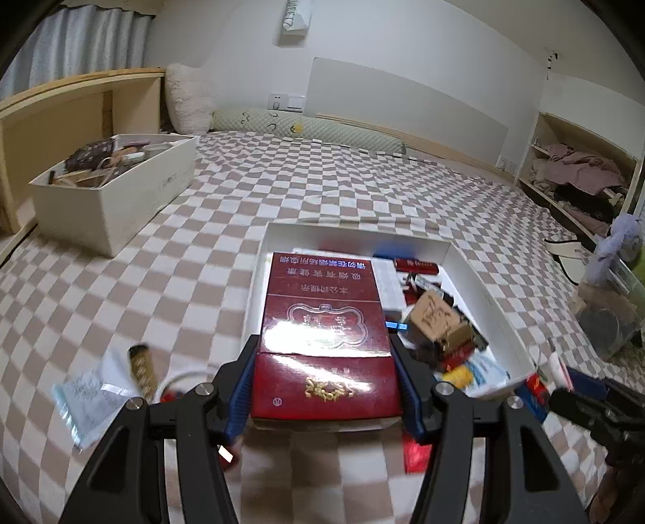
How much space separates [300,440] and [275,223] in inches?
10.90

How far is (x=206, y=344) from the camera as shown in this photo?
0.743 feet

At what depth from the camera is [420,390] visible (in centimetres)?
7.3

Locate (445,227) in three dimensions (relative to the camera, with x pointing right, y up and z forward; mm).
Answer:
(292, 84, 546)

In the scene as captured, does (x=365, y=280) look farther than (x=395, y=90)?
No

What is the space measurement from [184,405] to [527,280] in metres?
0.644

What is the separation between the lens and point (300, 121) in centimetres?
99.0

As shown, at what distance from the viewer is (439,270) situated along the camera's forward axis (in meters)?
0.409

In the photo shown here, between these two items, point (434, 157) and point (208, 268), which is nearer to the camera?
point (208, 268)

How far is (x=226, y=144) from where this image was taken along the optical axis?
782mm

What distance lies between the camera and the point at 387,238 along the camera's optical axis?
38.5cm

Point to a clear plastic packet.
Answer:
[93, 399]

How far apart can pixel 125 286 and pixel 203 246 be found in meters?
0.137

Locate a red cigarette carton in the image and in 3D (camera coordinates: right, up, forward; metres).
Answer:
(324, 335), at (0.001, -0.030, 0.101)

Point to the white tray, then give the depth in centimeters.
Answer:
(495, 306), 28.4 centimeters

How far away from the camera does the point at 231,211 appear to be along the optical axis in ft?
1.459

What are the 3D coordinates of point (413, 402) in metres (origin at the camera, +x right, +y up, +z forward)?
(0.030, -0.046, 0.070)

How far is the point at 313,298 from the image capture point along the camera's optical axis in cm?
11.5

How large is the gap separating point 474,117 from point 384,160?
73.3cm

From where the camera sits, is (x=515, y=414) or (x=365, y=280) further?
(x=365, y=280)
